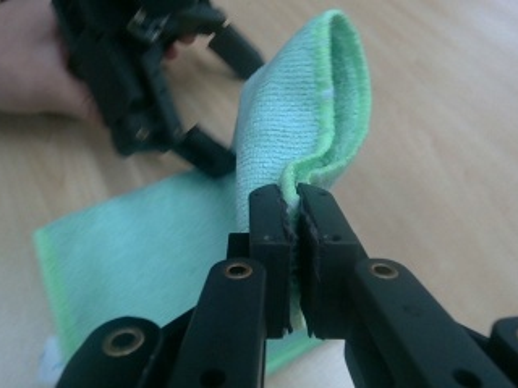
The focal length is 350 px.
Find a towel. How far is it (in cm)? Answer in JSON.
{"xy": [130, 253], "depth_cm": 20.0}
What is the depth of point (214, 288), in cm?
6.4
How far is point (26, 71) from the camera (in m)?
0.195
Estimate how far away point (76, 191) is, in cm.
22.0
